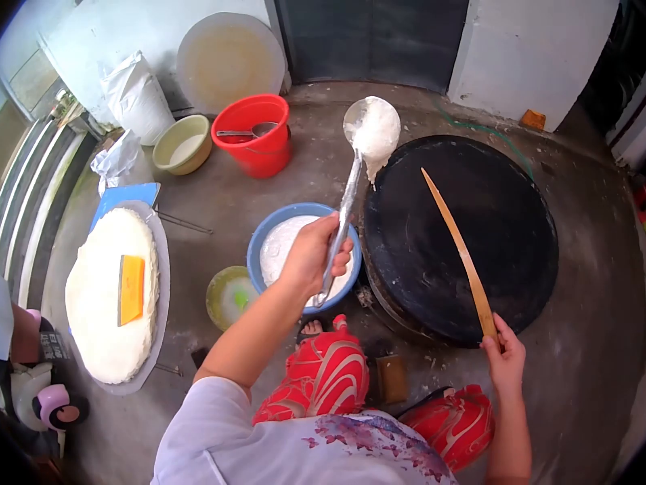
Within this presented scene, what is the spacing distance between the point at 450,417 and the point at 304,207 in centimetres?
70.5

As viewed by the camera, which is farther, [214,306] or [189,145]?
[189,145]

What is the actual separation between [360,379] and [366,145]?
1.270ft

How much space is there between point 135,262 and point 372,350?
2.363ft

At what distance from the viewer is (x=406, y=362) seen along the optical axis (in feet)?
2.325

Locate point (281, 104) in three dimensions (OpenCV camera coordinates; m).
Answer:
(-0.164, -0.524, 0.839)

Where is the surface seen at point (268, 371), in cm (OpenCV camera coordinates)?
(-18.2, 42.4, 72.6)

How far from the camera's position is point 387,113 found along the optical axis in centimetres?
36.3

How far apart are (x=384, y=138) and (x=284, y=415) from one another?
0.509 meters

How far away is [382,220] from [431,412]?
0.450 m

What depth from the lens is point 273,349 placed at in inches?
12.24

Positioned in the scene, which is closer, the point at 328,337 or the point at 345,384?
the point at 345,384

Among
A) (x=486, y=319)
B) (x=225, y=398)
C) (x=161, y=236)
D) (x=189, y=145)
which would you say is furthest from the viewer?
(x=189, y=145)

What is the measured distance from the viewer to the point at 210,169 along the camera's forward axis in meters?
1.074

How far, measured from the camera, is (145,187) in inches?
24.65

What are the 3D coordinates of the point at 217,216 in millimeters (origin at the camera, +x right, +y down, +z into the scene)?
(-440, -105, 969)

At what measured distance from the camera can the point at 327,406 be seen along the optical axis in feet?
1.136

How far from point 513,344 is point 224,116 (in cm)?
107.8

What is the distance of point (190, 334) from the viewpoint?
775 millimetres

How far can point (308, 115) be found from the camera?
3.719 feet

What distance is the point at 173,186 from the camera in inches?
41.99

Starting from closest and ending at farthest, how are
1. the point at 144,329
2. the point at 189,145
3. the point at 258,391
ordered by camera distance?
1. the point at 144,329
2. the point at 258,391
3. the point at 189,145

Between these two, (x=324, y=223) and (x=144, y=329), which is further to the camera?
(x=144, y=329)
